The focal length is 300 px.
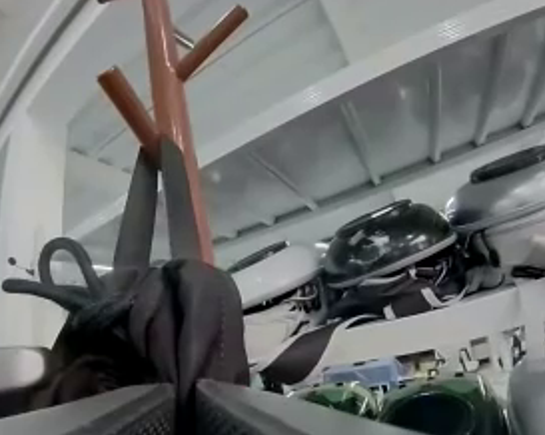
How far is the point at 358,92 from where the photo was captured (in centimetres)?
57.1

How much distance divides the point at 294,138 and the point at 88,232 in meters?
0.700

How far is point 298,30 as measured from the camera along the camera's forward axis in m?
1.649

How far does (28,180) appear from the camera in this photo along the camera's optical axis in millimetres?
1081

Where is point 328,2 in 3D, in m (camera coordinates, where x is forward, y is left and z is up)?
(1.348, -0.319, 1.024)

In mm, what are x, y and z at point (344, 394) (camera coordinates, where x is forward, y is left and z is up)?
(781, -217, -474)

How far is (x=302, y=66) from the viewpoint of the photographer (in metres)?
1.918

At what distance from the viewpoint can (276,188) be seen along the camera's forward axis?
0.948 m

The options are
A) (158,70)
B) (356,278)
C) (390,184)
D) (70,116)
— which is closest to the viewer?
(158,70)

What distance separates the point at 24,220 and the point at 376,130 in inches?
51.49

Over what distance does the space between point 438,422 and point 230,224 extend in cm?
91.6

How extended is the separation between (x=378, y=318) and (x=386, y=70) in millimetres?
430

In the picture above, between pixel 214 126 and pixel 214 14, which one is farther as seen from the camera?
pixel 214 126

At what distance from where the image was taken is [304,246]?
785 millimetres

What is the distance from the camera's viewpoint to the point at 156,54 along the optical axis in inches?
10.30

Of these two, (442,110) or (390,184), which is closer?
(442,110)

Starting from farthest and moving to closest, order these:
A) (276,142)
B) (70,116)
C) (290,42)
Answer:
(290,42), (70,116), (276,142)

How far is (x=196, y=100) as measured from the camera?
192.6 cm

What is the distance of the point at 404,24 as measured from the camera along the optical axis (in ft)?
5.535

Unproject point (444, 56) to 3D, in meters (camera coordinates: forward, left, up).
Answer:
(0.527, -0.330, 0.291)

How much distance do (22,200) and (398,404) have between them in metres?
1.500

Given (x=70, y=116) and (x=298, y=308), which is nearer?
(x=298, y=308)

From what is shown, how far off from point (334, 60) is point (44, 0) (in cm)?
356.6
